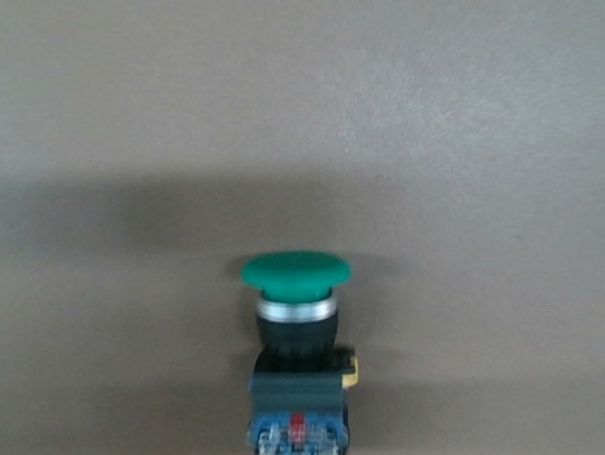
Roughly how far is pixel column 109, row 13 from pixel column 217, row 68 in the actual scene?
Around 4.2 centimetres.

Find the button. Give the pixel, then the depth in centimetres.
column 297, row 355, 20.3 centimetres

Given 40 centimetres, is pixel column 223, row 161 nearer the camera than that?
yes

